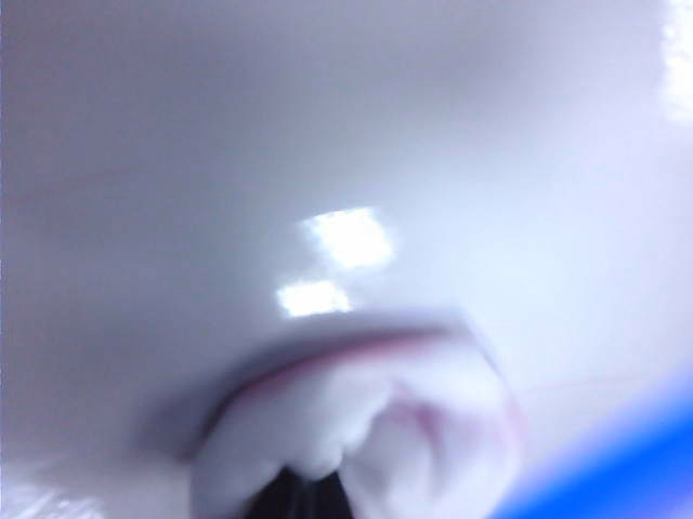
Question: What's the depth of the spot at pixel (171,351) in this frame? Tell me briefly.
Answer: Maybe 93mm.

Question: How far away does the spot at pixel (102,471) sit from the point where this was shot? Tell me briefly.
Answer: That's 101mm.

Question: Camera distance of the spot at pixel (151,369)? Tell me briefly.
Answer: About 93mm from the camera.

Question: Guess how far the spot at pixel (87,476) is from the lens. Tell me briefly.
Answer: Depth: 100mm.

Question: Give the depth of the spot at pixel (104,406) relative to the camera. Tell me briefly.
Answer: The spot at pixel (104,406) sits about 94mm away.

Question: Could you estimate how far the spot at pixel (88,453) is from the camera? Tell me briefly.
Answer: The camera is 97mm from the spot at pixel (88,453).

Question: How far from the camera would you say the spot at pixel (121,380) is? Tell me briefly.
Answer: It's about 92mm away.

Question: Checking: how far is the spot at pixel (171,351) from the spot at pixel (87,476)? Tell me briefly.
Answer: About 34mm, straight-line.

